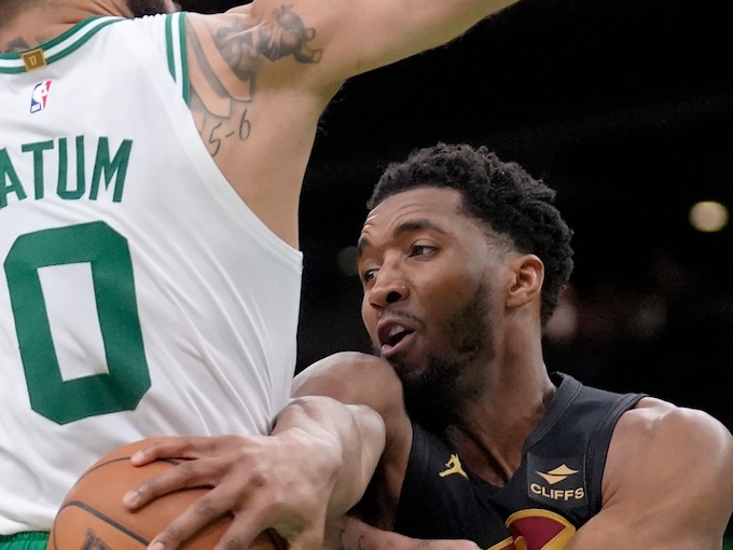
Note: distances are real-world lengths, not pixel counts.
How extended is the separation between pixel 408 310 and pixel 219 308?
133cm

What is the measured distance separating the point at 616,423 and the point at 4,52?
183 cm

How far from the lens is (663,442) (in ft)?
13.2

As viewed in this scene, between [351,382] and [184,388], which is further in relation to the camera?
[351,382]

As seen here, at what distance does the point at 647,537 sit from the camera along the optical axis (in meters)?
3.80

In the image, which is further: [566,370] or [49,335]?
[566,370]

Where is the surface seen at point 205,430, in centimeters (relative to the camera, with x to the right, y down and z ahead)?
(-30, 29, 292)

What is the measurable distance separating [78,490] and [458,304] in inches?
70.6

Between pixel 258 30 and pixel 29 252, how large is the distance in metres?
0.61

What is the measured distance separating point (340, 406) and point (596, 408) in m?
1.03

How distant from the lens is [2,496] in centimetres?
291

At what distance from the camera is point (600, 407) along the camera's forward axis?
423 centimetres

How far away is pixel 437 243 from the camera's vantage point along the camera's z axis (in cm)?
432

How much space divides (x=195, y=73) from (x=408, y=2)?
43cm

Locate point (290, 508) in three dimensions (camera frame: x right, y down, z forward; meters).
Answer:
(-0.13, 0.40, 2.69)

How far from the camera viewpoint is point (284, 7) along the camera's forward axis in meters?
3.04

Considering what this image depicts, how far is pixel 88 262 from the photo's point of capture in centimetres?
292

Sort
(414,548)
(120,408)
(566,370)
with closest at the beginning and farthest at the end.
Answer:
(120,408), (414,548), (566,370)

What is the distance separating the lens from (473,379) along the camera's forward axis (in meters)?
4.31

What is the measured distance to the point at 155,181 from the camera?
2947 millimetres

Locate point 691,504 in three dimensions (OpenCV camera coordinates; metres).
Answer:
(0.80, 0.57, 3.91)

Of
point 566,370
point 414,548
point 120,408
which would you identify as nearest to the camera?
point 120,408

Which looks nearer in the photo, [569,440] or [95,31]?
[95,31]
